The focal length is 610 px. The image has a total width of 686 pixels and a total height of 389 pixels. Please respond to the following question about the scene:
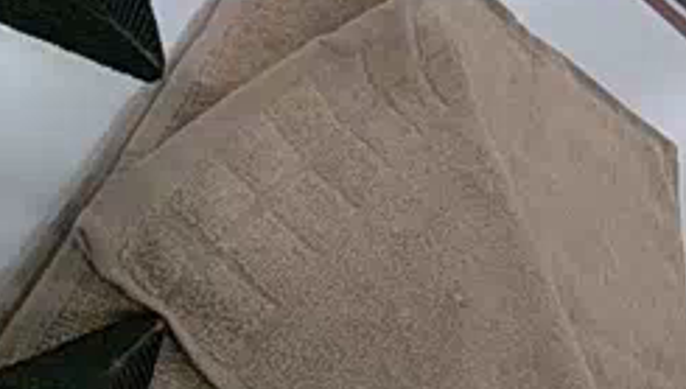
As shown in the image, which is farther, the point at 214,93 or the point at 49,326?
the point at 214,93

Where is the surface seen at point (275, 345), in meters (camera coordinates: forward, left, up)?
(0.211, 0.023, -0.052)

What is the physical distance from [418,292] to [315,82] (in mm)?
102

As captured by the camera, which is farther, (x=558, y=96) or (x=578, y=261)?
(x=558, y=96)

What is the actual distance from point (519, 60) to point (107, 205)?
0.278 metres

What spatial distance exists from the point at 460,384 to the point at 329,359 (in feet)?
0.201

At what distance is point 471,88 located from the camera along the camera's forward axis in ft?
1.082

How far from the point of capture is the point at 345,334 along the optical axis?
22.6cm

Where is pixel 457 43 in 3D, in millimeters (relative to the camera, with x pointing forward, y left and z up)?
(334, -65, 84)

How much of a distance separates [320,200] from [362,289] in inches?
1.55

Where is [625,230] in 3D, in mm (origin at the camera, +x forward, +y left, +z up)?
(367, -177, -23)

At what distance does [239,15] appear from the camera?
0.885ft

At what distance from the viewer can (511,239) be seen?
0.284 m

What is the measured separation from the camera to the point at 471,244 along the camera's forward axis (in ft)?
0.902

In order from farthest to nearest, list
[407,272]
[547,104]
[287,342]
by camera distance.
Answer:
[547,104], [407,272], [287,342]

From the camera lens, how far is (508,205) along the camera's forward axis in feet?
0.965

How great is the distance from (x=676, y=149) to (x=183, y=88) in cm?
38.2

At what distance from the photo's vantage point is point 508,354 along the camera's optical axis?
260mm

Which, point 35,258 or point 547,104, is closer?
point 35,258

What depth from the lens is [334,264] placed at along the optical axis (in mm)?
235

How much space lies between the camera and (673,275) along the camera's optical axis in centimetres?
37.6

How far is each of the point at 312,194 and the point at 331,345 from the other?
60mm

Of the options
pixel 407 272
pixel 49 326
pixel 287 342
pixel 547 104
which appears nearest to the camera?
pixel 49 326
